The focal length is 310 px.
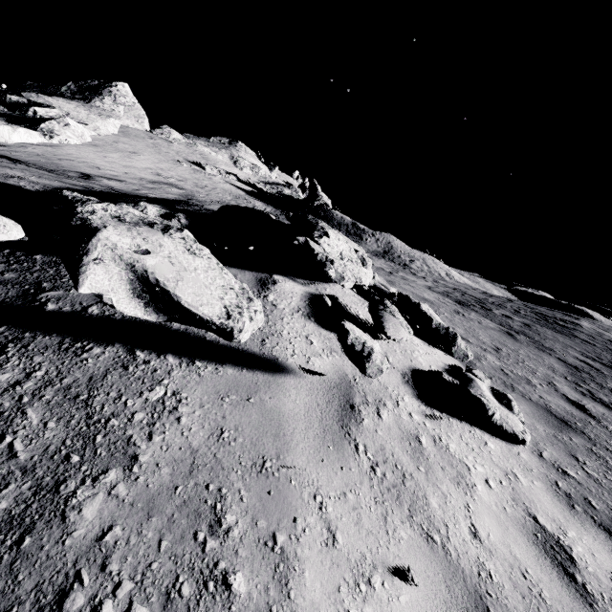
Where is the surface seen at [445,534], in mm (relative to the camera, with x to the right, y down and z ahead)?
(981, 1609, 2158)

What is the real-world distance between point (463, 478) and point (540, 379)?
476 centimetres

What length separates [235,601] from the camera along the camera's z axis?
144 cm

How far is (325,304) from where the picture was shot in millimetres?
4867

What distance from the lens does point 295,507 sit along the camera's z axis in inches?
74.2

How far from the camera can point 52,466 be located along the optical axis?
175cm

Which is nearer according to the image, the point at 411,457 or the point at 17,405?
the point at 17,405

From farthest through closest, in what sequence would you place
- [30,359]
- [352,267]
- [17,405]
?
[352,267] → [30,359] → [17,405]

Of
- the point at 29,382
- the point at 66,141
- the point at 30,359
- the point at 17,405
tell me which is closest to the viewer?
the point at 17,405

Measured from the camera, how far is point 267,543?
1676 millimetres

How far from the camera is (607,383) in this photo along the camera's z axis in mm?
7113

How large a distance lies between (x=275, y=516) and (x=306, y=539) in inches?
8.3

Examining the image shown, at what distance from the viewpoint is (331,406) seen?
281 cm

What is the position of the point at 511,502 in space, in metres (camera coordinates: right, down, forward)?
(1.83, 1.75, 2.73)

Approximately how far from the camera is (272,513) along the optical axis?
71.5 inches

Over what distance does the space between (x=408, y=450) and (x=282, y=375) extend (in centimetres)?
132

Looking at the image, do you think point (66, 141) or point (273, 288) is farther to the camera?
point (66, 141)

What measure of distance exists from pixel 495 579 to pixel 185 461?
7.16 ft

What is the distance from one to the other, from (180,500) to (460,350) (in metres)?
5.44

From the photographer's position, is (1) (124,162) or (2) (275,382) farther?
(1) (124,162)

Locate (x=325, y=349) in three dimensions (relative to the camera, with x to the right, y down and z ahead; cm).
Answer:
(23, 52, 366)

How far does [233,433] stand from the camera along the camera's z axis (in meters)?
2.22

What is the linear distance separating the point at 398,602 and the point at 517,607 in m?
0.89
